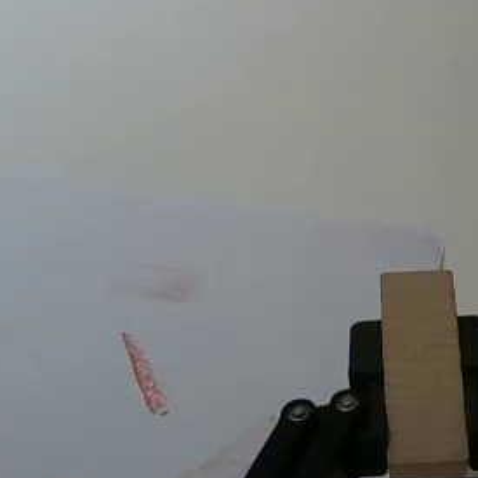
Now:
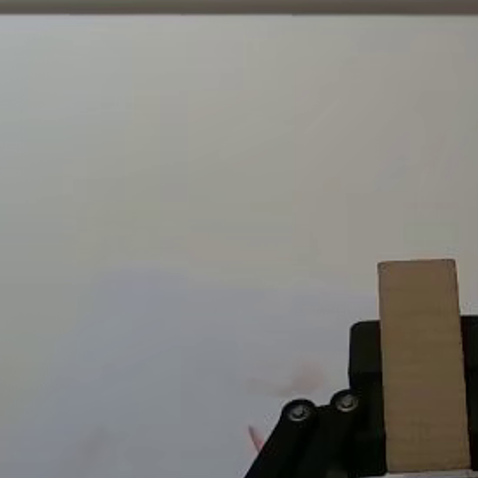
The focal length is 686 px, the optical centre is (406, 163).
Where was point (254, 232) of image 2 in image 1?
[125, 156]
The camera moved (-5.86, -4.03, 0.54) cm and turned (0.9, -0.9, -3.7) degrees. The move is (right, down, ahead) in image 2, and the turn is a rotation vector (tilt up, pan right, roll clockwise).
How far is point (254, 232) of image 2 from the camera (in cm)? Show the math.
Same point in image 1: (125, 156)
Lens distortion: small
With the camera's turn undone = (125, 156) rotated by (-0.9, 0.9, 3.7) degrees = (138, 149)
Parallax in x = 138 − 254 = -116 px
Pixels from centre = 138 − 406 = -268 px
Depth = (focal length × move right − pixels from centre × move ahead) ÷ parallax = (686 × (-5.86) − (-268) × 0.54) ÷ (-116) = (-4019.96 − (-144.72)) ÷ (-116) = -3875.24 ÷ (-116) = 33.4 cm
